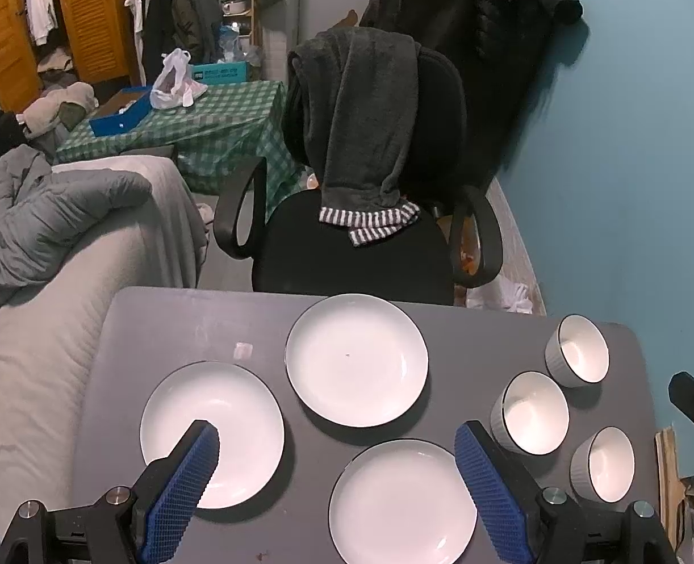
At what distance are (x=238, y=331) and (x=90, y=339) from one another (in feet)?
0.85

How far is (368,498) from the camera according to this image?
358 mm

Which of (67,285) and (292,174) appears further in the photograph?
(292,174)

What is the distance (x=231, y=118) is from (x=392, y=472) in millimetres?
1479

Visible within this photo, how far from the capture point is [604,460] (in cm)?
39.4

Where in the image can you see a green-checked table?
[201, 128]

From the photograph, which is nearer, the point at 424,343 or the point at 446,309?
the point at 424,343

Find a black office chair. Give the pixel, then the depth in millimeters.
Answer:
(337, 266), 829 millimeters

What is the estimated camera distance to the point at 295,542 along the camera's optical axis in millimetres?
330

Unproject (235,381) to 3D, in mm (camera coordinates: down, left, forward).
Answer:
(125, 144, 419)

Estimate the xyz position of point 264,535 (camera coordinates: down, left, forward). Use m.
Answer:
(0.303, 0.100, 0.331)

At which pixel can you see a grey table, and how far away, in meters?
(133, 338), 0.451 meters

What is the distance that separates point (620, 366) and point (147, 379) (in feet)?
2.50

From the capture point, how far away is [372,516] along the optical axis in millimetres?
347

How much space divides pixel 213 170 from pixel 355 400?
143.7 centimetres

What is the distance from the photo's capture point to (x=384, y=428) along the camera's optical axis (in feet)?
1.39

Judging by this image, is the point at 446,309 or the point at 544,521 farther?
the point at 446,309

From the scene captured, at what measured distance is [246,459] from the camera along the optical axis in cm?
37.1

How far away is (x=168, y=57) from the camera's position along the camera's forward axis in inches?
52.01

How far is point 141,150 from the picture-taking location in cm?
130.8
